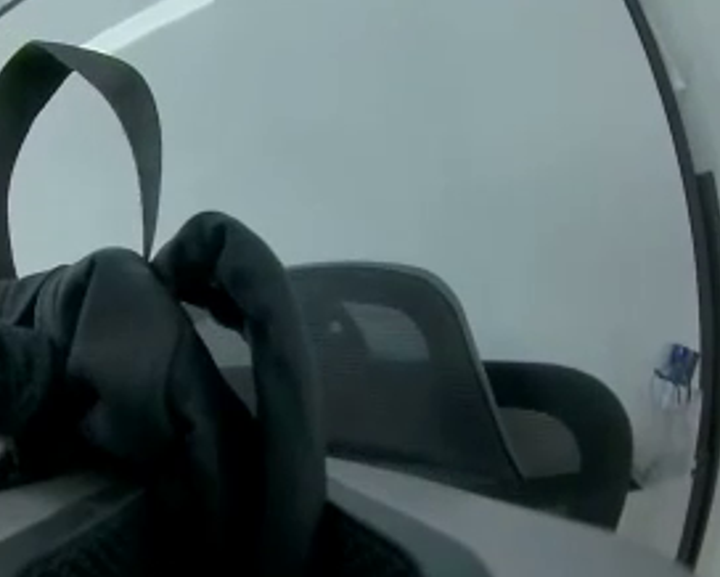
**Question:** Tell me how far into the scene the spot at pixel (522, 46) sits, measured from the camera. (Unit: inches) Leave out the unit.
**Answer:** 16.9

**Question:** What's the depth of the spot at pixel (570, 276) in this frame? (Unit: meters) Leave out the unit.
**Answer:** 0.452

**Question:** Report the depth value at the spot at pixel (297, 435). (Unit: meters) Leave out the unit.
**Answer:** 0.080

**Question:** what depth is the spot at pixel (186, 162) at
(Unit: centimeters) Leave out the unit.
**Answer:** 46.4

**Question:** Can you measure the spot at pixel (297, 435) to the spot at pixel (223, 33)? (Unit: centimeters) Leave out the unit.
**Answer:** 53.8

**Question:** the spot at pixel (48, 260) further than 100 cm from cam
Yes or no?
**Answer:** no

